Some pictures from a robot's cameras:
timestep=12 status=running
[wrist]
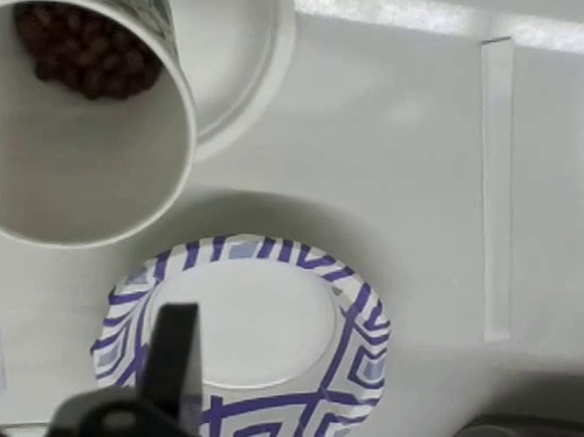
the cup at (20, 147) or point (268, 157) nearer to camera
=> the cup at (20, 147)
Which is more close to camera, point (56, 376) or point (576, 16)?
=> point (576, 16)
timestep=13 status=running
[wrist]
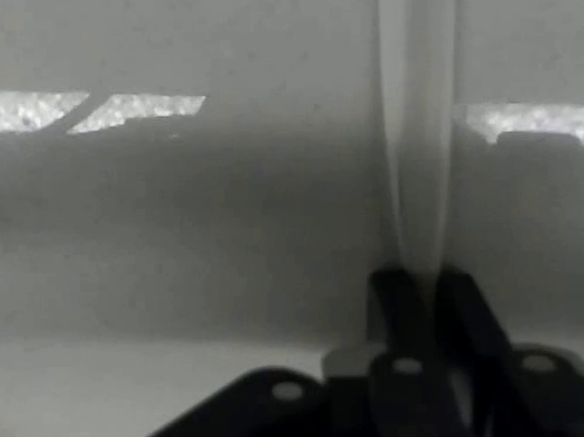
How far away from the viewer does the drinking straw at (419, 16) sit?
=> around 15.3 cm
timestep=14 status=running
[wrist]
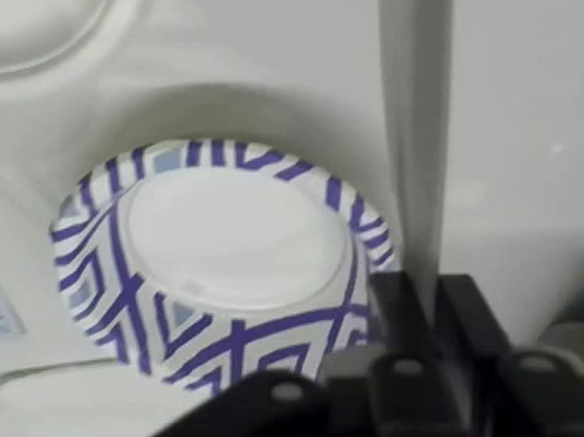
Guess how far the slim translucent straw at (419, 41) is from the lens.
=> around 14.1 cm
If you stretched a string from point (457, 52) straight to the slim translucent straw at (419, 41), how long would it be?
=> around 18.8 cm
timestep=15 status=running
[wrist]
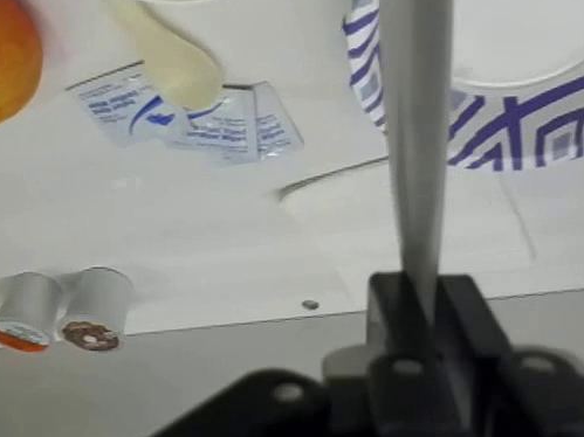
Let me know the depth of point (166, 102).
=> around 47.8 cm
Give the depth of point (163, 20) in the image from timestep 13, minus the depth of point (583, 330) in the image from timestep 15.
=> -41.4 cm
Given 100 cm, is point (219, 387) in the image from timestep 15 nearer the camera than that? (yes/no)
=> yes
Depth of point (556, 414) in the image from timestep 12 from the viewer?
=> around 51.2 cm
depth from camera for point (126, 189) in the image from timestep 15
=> around 54.7 cm
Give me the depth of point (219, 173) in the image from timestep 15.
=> around 52.4 cm
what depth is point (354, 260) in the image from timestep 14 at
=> around 38.2 cm
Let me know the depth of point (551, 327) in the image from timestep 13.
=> around 17.6 cm
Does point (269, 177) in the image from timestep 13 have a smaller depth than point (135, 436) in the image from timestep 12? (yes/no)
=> no
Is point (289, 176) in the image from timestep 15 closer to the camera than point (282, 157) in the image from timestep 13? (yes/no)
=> no
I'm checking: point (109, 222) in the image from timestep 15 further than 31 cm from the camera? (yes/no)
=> yes
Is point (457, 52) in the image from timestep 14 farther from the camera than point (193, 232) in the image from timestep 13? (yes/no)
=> yes
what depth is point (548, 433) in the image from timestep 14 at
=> around 10.8 cm
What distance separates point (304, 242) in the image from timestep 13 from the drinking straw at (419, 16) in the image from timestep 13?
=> around 4.7 cm
